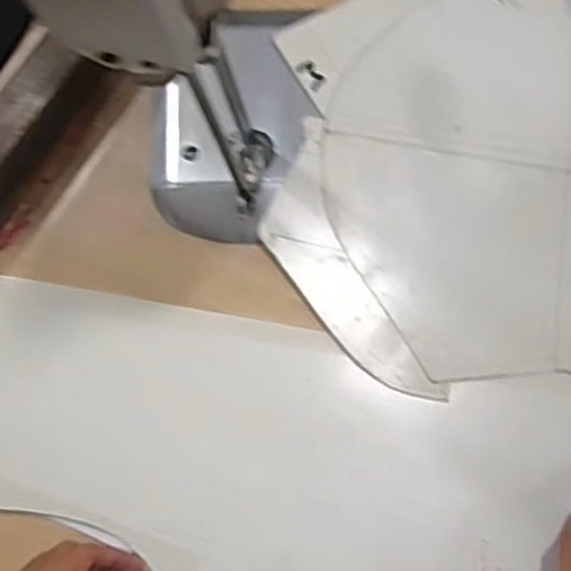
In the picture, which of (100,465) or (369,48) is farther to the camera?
(369,48)

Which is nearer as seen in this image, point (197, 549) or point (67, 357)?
point (197, 549)

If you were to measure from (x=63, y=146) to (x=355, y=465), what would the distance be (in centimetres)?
42.8

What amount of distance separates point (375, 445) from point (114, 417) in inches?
9.65

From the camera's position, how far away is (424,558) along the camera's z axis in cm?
58.9

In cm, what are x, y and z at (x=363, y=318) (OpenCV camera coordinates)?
(7.6, 3.2, 66.1)

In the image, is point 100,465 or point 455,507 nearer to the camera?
point 455,507

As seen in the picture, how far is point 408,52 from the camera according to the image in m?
0.727

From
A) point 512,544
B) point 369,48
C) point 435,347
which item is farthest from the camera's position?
point 369,48

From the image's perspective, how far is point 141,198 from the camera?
73.1cm

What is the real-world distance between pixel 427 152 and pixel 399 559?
0.391 m

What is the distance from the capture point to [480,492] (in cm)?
60.2

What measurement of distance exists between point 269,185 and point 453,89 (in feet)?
0.716

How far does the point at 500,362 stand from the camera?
0.639 meters

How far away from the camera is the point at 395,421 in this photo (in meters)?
0.627

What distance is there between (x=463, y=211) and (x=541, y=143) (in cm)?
11.6

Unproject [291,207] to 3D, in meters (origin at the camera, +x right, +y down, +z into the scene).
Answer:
(0.008, -0.076, 0.690)

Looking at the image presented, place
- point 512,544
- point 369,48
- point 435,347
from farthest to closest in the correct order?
point 369,48 → point 435,347 → point 512,544

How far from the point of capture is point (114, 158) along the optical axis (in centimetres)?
74.7

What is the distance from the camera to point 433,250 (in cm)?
67.3

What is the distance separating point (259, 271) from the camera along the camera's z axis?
2.251 feet

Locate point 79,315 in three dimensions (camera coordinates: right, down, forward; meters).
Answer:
(-0.191, 0.030, 0.703)

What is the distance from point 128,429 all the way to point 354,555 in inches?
9.35
